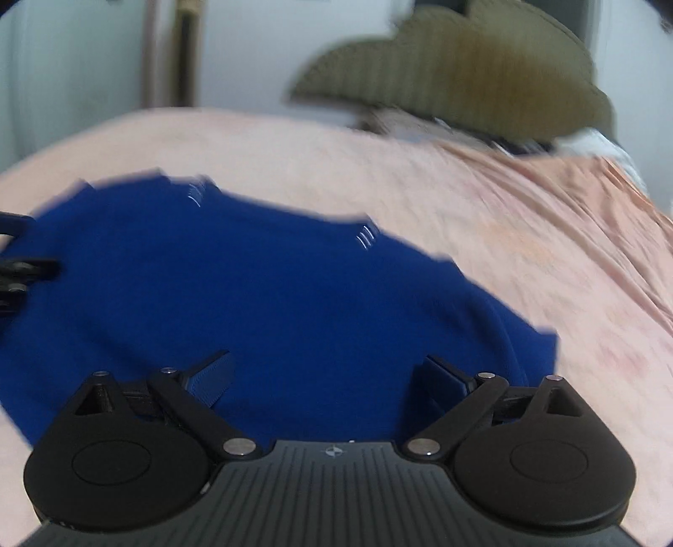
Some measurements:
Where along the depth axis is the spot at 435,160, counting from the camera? Depth: 546 mm.
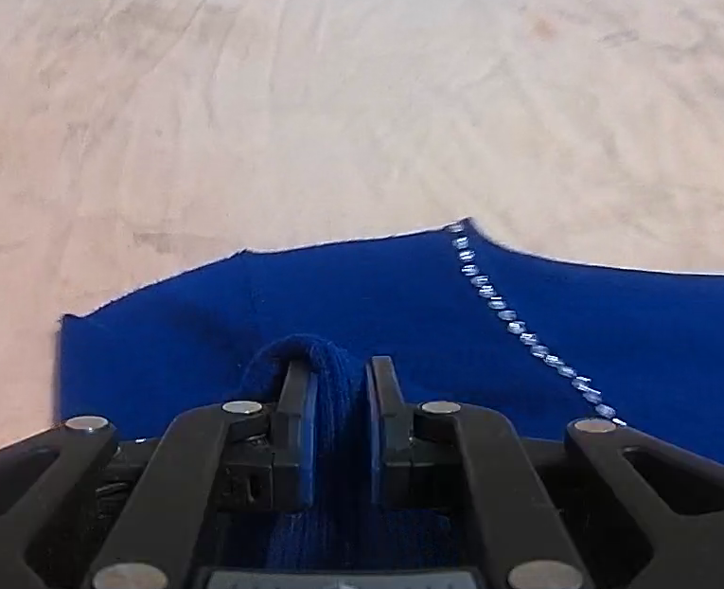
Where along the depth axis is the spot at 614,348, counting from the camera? Depth: 274 mm.
